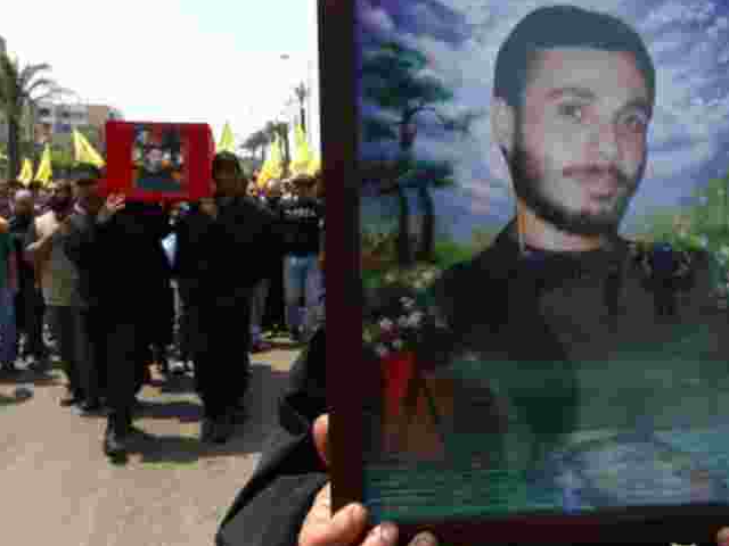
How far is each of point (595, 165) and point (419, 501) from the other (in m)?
0.43

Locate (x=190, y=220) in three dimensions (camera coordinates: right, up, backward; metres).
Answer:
(-1.28, 0.39, -7.40)

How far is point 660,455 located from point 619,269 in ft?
0.73

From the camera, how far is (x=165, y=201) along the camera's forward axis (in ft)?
22.0

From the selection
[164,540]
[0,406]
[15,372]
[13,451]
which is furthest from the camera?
[15,372]

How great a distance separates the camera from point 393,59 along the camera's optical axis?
1127 mm

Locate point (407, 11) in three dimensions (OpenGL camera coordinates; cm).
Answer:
(5, 29, -113)

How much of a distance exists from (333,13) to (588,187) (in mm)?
351

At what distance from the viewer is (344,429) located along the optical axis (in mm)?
1132

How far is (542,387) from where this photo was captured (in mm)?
1160

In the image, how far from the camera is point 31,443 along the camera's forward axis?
6978mm

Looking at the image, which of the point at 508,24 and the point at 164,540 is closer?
the point at 508,24

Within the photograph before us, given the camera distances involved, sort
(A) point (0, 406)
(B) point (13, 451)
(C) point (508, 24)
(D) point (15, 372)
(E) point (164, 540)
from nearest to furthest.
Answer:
(C) point (508, 24)
(E) point (164, 540)
(B) point (13, 451)
(A) point (0, 406)
(D) point (15, 372)

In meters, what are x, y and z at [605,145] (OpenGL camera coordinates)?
(0.28, 0.15, -1.17)

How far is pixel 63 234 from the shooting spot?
7.49 m

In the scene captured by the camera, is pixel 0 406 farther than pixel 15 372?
No

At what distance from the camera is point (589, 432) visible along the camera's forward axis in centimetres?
116

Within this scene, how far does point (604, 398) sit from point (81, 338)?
23.3 feet

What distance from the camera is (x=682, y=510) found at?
46.7 inches

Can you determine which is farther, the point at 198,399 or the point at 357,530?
the point at 198,399

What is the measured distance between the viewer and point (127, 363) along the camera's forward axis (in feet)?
21.9

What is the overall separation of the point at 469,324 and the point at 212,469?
17.6ft

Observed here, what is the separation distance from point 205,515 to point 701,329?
4454mm
